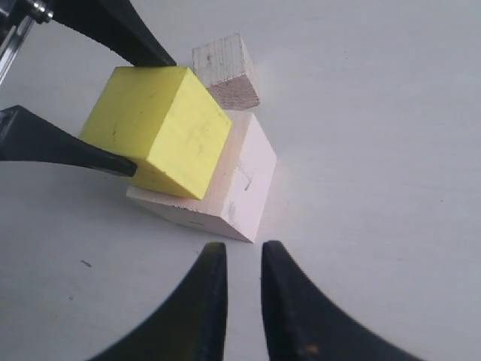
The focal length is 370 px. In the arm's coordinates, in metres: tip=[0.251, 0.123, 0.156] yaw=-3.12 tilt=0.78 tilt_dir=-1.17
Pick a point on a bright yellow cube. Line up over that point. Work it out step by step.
Bright yellow cube: at (155, 116)
Where the gripper would land: (319, 292)
Offset right in the picture ≈ -0.064 m
Offset up in the picture ≈ 0.086 m
Picture right, in the arm's axes = (cos(yaw), sin(yaw)) = (cos(-3.12), sin(-3.12)) = (-1.000, -0.022)
Picture up, in the arm's axes = (-sin(yaw), cos(yaw)) = (0.022, -1.000)
Move = offset right · picture right + offset up · picture up = -0.064 · (-1.000, -0.022) + 0.086 · (0.022, -1.000) = (0.066, -0.085) m
New position = tip + move = (0.251, 0.123) + (0.066, -0.085) = (0.317, 0.038) m
Length of the move = √(0.066² + (-0.085)²) = 0.108 m
Lined up before the move (within 0.02 m)? 0.108 ≥ 0.02, so no
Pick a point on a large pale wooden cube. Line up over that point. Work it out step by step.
Large pale wooden cube: at (229, 212)
Where the gripper would land: (319, 292)
Offset right in the picture ≈ -0.049 m
Offset up in the picture ≈ 0.050 m
Picture right, in the arm's axes = (cos(yaw), sin(yaw)) = (cos(-3.12), sin(-3.12)) = (-1.000, -0.022)
Picture up, in the arm's axes = (-sin(yaw), cos(yaw)) = (0.022, -1.000)
Move = offset right · picture right + offset up · picture up = -0.049 · (-1.000, -0.022) + 0.050 · (0.022, -1.000) = (0.050, -0.049) m
New position = tip + move = (0.251, 0.123) + (0.050, -0.049) = (0.301, 0.074) m
Length of the move = √(0.050² + (-0.049)²) = 0.070 m
Lined up before the move (within 0.02 m)? 0.070 ≥ 0.02, so no
